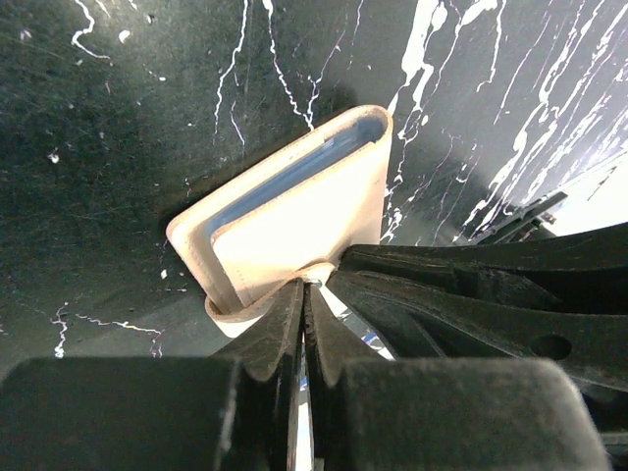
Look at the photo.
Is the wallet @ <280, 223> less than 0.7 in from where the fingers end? no
